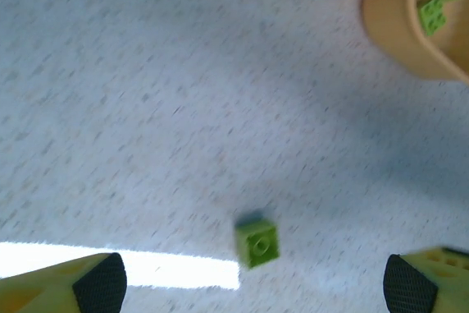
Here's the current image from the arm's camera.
Moving straight along its axis, the tool tip reaches the level of the green brick located at 256,237 after 140 millimeters.
Aligning the claw with the light green lego located at 431,16 in the gripper frame takes 184 millimeters right and 50 millimeters up.
To reach the orange container located at 466,51, the hand has to go right.
From the look of it, the light green lego located at 431,16 is 333 millimeters from the camera.
The axial distance from the jaws to the orange container located at 466,51 is 308 millimeters.
